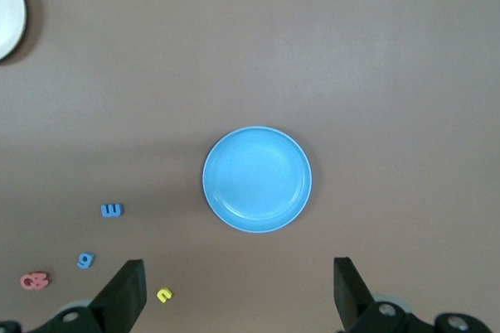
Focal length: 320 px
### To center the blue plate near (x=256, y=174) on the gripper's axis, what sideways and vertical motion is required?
You'd move 6 millimeters right and 43 millimeters down.

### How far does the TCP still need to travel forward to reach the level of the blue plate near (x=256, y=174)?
Roughly 434 millimeters ahead of the tips.

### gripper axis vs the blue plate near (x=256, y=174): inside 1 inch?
No.

